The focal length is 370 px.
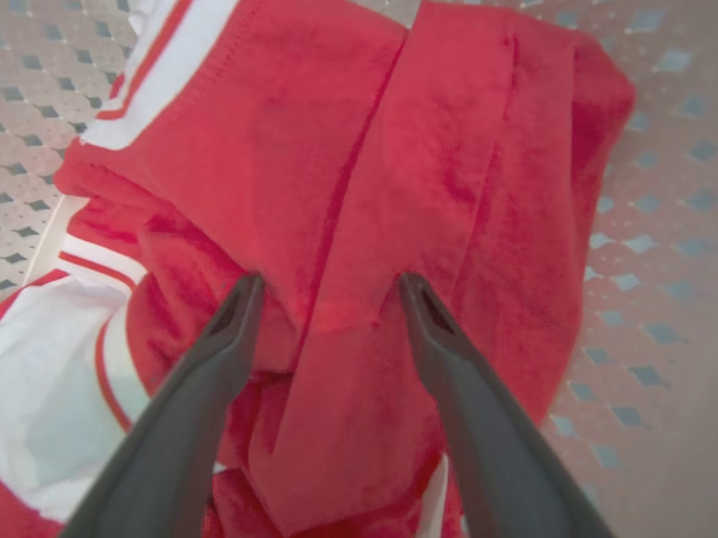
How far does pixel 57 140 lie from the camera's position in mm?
147

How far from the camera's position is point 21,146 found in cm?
13.5

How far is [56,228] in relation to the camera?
0.163 metres

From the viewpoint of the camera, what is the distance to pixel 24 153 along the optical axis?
0.454ft

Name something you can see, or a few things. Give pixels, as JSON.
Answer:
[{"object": "red clothing", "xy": [389, 164]}]

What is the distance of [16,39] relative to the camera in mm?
111

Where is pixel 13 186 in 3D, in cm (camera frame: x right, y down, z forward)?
(-14.5, -3.5, 14.2)

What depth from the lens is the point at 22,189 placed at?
0.476 ft

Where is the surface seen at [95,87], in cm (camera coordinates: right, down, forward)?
(-11.3, -7.8, 14.6)

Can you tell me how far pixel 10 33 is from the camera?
0.353ft

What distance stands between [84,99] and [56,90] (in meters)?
0.012

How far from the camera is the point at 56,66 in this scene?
0.129 metres
